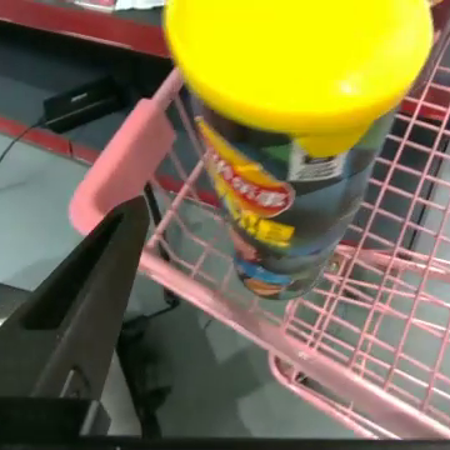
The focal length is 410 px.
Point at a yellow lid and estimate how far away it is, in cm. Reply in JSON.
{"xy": [303, 66], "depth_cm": 9.6}
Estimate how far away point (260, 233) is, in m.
0.17
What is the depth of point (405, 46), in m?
0.10
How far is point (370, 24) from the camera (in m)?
0.10
